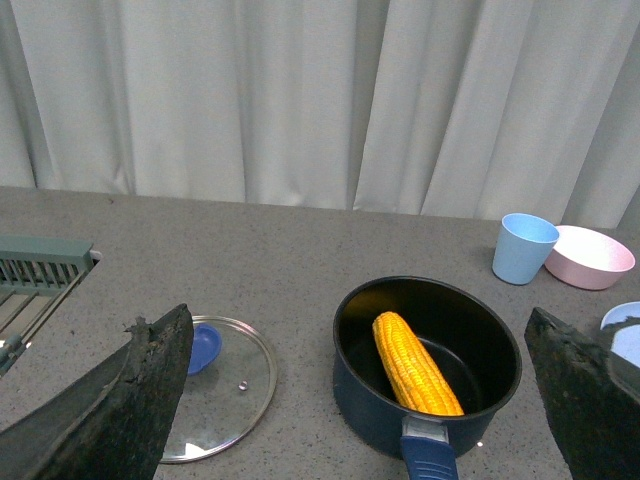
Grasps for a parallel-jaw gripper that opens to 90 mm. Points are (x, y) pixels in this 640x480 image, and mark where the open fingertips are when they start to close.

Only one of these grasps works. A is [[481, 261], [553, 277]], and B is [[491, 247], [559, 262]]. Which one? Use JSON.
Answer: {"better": "B", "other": "misses"}

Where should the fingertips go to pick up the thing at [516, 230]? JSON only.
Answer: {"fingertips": [[492, 233], [557, 255]]}

